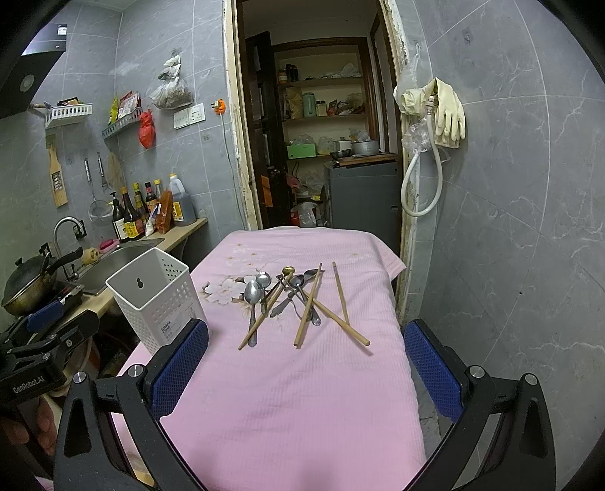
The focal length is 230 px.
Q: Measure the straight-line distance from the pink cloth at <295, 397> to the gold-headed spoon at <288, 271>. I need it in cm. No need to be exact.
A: roughly 32 cm
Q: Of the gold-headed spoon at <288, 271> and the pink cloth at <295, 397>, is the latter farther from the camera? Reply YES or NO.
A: NO
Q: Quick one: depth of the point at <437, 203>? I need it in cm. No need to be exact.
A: roughly 86 cm
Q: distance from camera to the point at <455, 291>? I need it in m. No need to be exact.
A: roughly 0.73 m
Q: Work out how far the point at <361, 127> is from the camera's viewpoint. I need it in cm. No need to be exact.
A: roughly 193 cm
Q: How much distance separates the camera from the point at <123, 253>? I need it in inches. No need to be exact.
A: roughly 34 in
